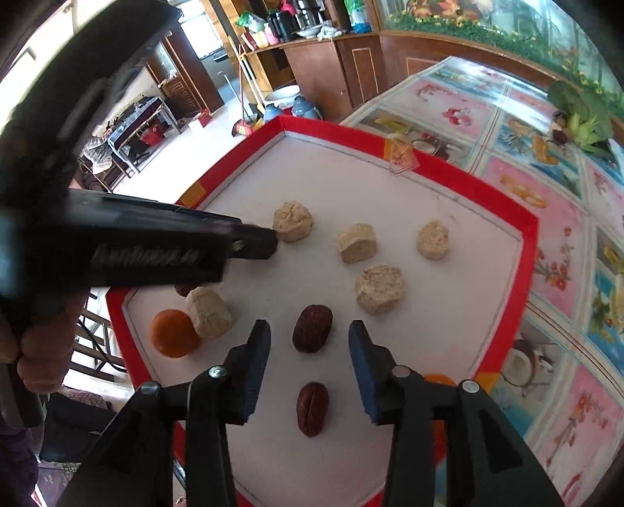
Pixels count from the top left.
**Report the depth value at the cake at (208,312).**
Somewhere near 12.7 cm.

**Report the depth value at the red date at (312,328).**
Somewhere near 11.9 cm.

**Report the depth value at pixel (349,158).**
Somewhere near 19.1 cm.

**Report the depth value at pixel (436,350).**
Somewhere near 10.9 cm.

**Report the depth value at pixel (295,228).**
Somewhere near 15.1 cm.

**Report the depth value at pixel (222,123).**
Somewhere near 225.2 cm.

